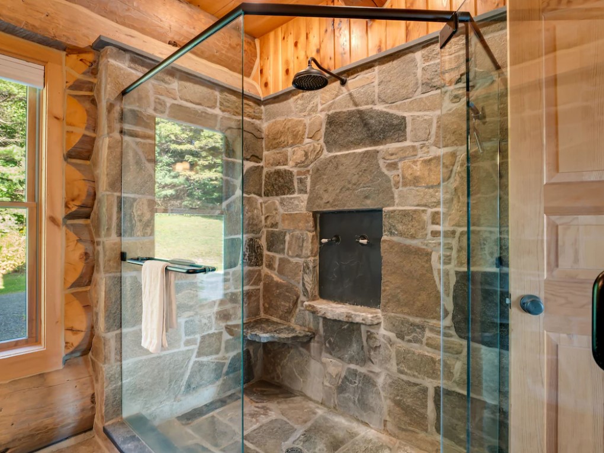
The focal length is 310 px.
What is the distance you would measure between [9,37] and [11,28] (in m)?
0.05

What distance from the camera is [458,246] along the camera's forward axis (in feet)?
3.28

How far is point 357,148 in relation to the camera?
198 centimetres

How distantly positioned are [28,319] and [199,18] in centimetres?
220

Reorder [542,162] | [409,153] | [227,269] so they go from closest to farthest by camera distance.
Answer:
[542,162] → [227,269] → [409,153]

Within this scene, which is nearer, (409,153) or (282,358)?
(409,153)

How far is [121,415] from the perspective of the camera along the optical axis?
169 centimetres

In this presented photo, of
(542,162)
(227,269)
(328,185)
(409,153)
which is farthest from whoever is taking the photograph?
(328,185)

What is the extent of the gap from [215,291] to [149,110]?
3.33ft

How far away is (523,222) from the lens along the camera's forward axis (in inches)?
37.1

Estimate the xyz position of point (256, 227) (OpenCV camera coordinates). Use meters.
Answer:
(-0.36, 0.01, 2.36)

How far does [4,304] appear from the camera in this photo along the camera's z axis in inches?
59.1

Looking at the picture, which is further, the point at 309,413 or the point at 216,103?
the point at 309,413

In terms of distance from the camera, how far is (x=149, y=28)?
1.93 meters

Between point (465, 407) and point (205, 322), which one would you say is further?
point (205, 322)

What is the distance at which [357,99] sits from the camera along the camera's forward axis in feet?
6.48

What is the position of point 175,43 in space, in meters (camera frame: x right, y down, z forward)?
(-0.85, -1.23, 2.04)

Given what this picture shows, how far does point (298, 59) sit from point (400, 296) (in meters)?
1.82

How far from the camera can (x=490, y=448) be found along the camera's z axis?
98cm

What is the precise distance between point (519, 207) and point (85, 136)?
2098 mm

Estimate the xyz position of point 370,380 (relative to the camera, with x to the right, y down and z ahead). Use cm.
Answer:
(42, 94, 187)

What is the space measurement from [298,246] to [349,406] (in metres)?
1.10

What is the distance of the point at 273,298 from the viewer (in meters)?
2.33
